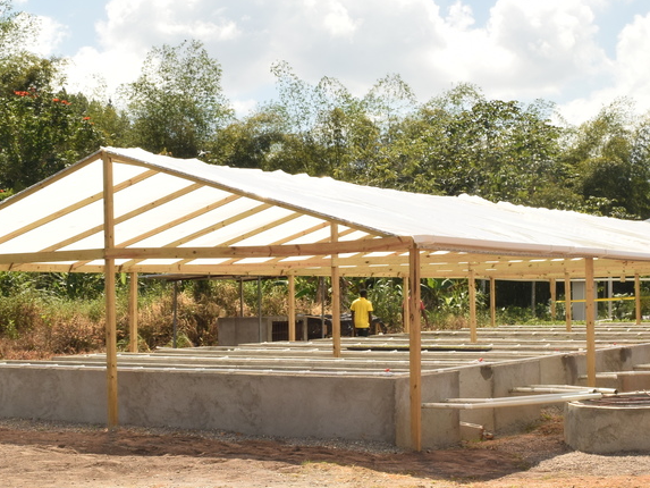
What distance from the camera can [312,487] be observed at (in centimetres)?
785

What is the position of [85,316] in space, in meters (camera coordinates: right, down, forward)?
(-4.98, 1.52, 21.75)

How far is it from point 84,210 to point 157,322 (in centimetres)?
1103

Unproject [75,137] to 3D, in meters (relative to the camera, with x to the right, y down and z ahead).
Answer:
(-7.34, -3.12, 30.93)

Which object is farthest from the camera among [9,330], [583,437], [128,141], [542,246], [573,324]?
[128,141]

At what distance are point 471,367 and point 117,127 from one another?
1228 inches

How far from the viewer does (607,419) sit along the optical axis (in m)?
9.25

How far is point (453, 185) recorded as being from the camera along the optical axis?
3528 cm

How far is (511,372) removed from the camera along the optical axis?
40.1 feet

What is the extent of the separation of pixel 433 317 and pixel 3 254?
48.4 feet

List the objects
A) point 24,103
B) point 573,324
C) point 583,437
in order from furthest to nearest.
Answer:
1. point 24,103
2. point 573,324
3. point 583,437

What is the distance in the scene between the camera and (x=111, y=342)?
11512 mm

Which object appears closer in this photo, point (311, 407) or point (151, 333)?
point (311, 407)

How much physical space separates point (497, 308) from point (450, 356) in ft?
62.5

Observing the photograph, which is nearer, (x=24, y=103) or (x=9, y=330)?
(x=9, y=330)

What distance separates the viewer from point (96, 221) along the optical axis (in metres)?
12.8

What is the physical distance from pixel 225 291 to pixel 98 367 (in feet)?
41.7

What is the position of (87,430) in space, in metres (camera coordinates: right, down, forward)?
(-2.66, 2.11, 11.66)

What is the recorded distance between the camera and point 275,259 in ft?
56.5

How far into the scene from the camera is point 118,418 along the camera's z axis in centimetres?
1184

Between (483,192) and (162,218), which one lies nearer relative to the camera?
(162,218)

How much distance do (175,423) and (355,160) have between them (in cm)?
2785

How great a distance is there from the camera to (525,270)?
19692mm
